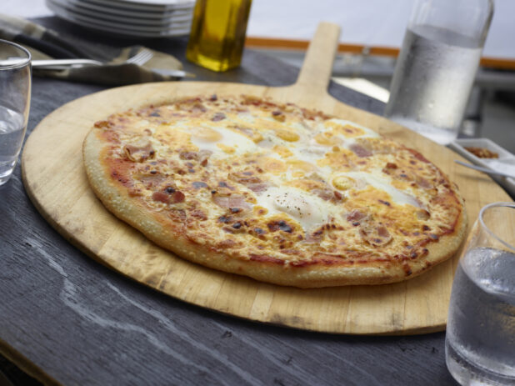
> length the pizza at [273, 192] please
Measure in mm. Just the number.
361
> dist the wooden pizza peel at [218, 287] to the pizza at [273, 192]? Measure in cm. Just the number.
13.6
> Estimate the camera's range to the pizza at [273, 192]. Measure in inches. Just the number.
33.6
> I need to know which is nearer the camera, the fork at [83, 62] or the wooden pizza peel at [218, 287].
wooden pizza peel
